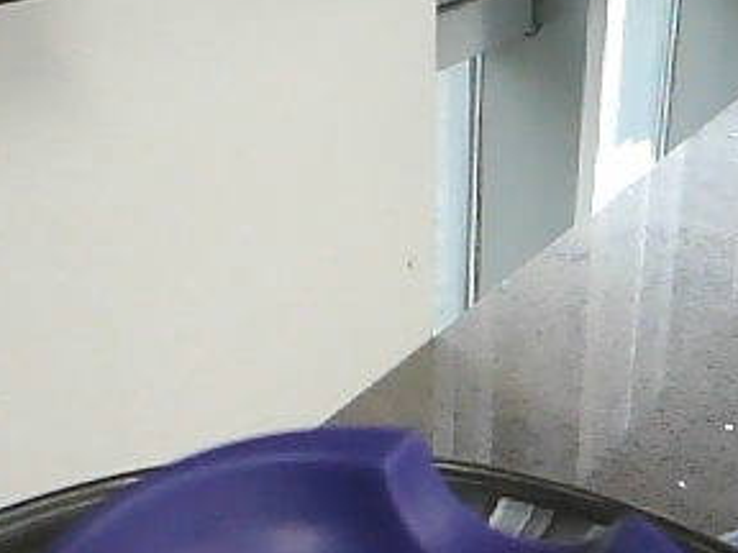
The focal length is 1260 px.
Which is farther from the spot the photo was taken from, the spot at pixel x=539, y=459 or the spot at pixel x=606, y=508?
1) the spot at pixel x=539, y=459
2) the spot at pixel x=606, y=508
1
What is the distance between the camera and the spot at pixel x=680, y=410?
1) 46.3 centimetres
2) 78.3 centimetres
3) 27.4 centimetres
2
Can you tell how much farther the camera is from the spot at pixel x=203, y=19 than from the spot at pixel x=98, y=508?
1) 239.9 centimetres
2) 46.9 centimetres
3) 80.8 centimetres
4) 139.3 centimetres
2
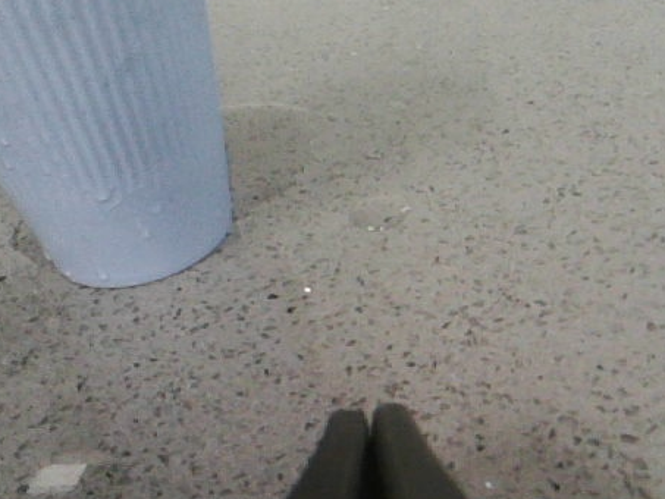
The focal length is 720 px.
Which is farther from the spot the photo was taken from, the spot at pixel x=467, y=366 or the spot at pixel x=113, y=223?
1) the spot at pixel x=467, y=366
2) the spot at pixel x=113, y=223
2
What is the distance between the camera and the pale-blue ribbed cup at x=75, y=91?
1) 7.9 centimetres
2) 3.6 centimetres
3) 17.1 centimetres
4) 37.1 centimetres
3
Can you tell how much farther the camera is from the spot at pixel x=200, y=275 than from the spot at pixel x=72, y=410?
1) 3.8 centimetres
2) 9.8 centimetres
3) 6.1 centimetres
1
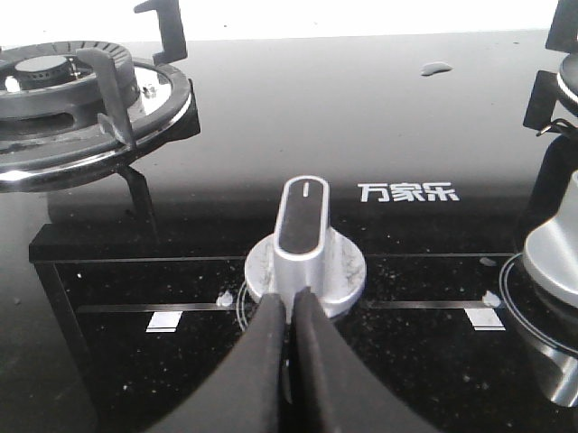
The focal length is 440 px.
Which is farther from the spot the photo was taken from, the silver stove knob at x=306, y=242 or the spot at pixel x=248, y=400?
1) the silver stove knob at x=306, y=242
2) the spot at pixel x=248, y=400
1
What is the distance between the camera and the spot at pixel x=185, y=362?
1) 6.8 centimetres
2) 21.4 centimetres
3) 10.0 centimetres
4) 14.6 centimetres
4
Can you tell how much farther the camera is from the spot at pixel x=20, y=15 than from the spot at pixel x=308, y=260?
1) 41.6 centimetres
2) 24.0 centimetres
1
